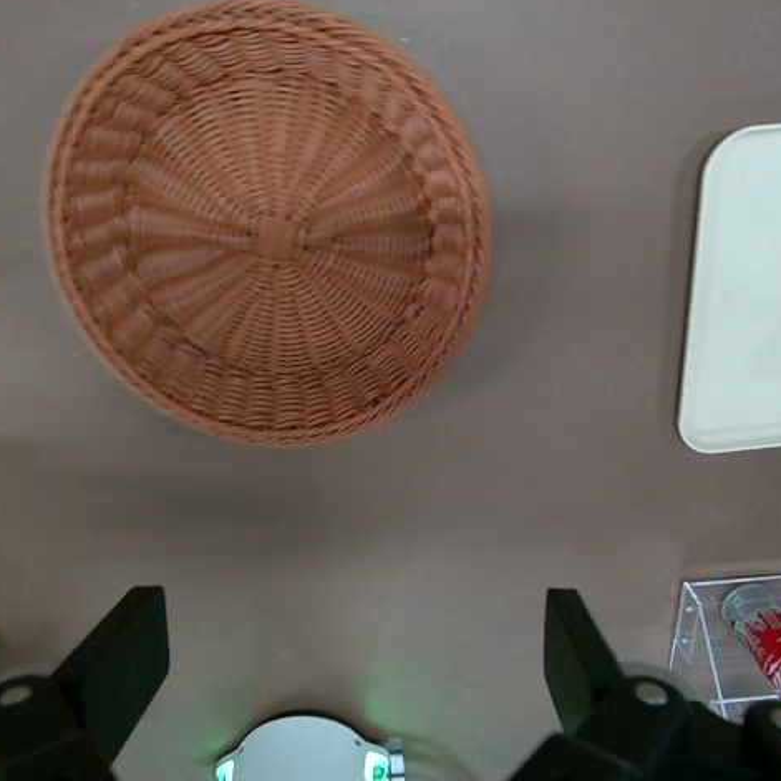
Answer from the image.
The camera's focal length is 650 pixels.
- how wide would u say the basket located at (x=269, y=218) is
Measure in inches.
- 11.3 in
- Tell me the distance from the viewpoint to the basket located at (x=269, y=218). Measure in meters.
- 0.460 m
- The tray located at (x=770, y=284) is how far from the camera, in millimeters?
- 505 mm
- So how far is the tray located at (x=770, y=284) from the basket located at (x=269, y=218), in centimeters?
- 39.0 cm
